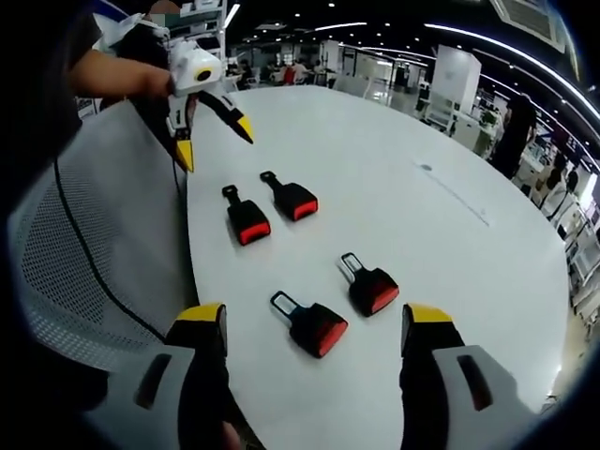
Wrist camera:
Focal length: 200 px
Operator: Tell me the distance from the viewpoint to point (334,178). Use millimetres.
Robot: Around 438 mm
Operator: Can you tell me which is farther away, point (352,352) or point (239,116)?
Robot: Point (239,116)
Operator: Give me the depth of point (236,262). Use millimetres.
Robot: Around 266 mm
Operator: which of point (215,86) and point (458,204) does the camera see from farther away
Robot: Point (458,204)
Operator: What's the range from the camera to point (239,247)? Use millimetres.
Robot: Around 284 mm
Operator: Estimate the true distance between point (352,352) and point (334,178). Use millimetres.
Robot: Around 352 mm
Operator: Judging from the image, how far is point (215,86) from point (236,262)? Use millimetres.
Robot: Around 283 mm
